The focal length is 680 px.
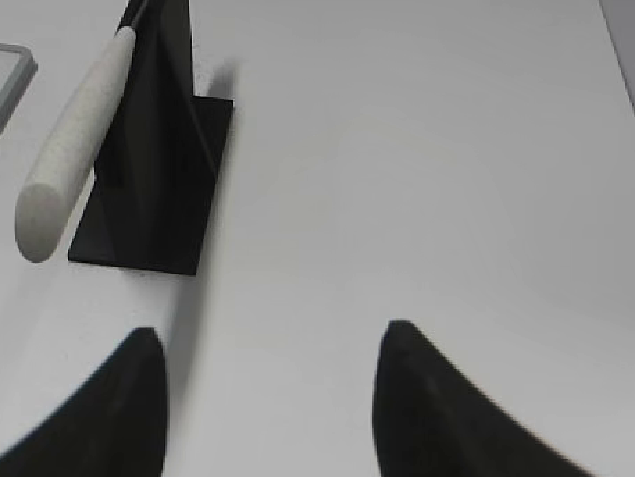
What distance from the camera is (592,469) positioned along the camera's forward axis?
367 millimetres

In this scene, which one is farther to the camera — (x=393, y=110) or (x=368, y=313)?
(x=393, y=110)

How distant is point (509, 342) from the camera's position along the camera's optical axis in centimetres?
40.8

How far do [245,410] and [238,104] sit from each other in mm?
241

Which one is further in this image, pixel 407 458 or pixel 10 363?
pixel 10 363

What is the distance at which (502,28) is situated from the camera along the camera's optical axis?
23.35 inches

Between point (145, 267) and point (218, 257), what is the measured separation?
0.149 feet

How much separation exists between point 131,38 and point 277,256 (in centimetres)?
15.8

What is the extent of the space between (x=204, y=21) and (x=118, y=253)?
248 millimetres

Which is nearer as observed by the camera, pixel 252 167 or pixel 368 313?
pixel 368 313

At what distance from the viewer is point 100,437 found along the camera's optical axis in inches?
3.21

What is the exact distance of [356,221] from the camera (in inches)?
17.79

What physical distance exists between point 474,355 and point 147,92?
236mm

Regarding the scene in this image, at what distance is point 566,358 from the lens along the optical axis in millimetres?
406

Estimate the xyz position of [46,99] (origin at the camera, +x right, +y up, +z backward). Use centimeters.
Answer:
(-19.8, 10.2, -49.2)

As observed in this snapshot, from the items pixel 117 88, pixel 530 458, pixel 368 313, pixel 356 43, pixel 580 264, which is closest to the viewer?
pixel 530 458

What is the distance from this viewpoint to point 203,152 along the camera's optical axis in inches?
17.35

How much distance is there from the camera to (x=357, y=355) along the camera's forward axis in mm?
393

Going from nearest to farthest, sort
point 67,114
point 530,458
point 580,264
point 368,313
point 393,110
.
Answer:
1. point 530,458
2. point 67,114
3. point 368,313
4. point 580,264
5. point 393,110

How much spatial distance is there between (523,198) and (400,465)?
39.9 cm

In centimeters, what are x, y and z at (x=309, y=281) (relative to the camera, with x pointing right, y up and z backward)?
(-0.5, -2.7, -42.0)

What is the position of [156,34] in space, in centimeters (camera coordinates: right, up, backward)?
(-8.7, 11.1, -36.6)

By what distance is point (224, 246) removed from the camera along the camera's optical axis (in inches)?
16.92
